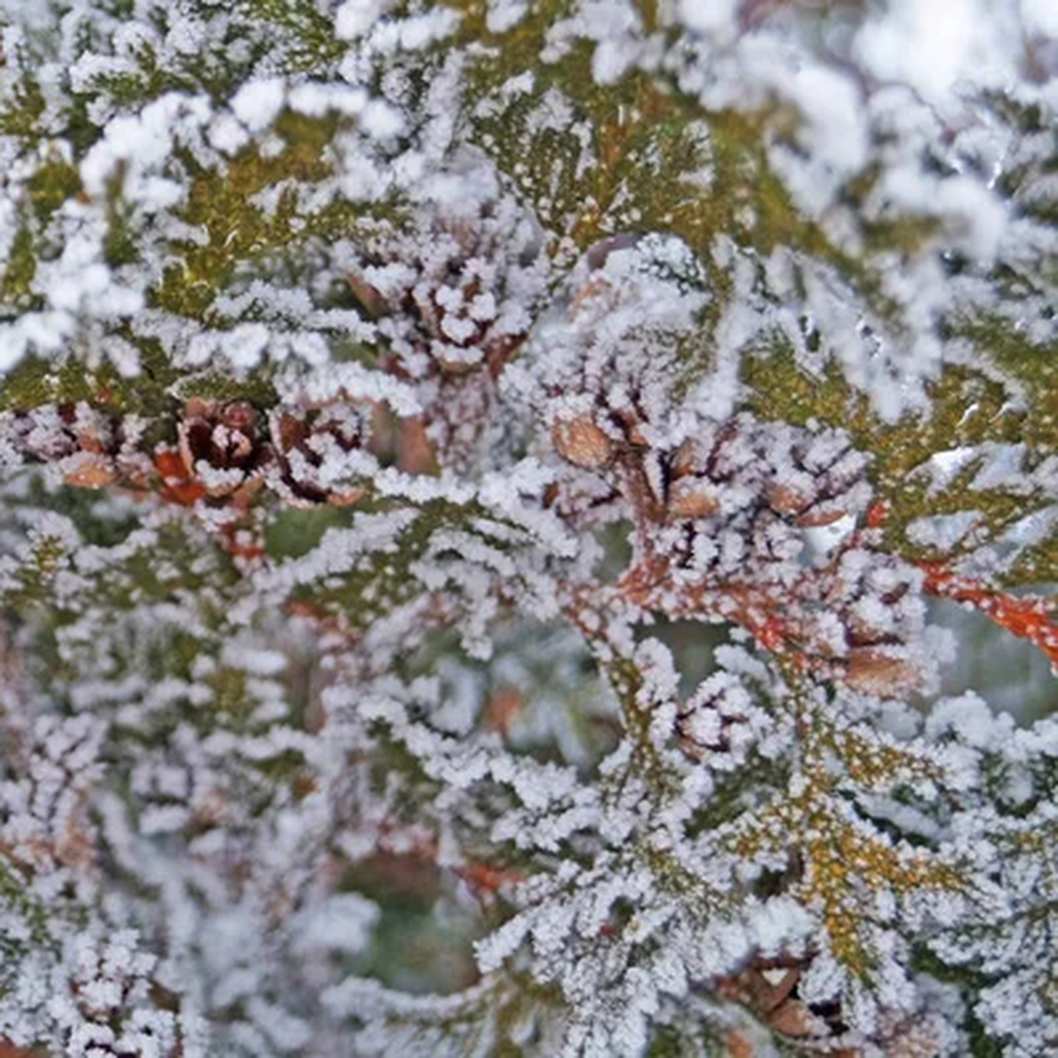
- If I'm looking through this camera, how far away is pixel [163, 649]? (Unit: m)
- ~0.198m
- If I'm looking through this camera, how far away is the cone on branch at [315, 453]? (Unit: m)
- ~0.178m
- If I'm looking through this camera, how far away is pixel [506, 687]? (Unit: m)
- ~0.199m
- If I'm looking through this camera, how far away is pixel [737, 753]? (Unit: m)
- ~0.181m
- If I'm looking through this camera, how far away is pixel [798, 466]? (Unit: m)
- ~0.175m
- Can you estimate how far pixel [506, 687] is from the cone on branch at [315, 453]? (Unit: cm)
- ~3.8cm
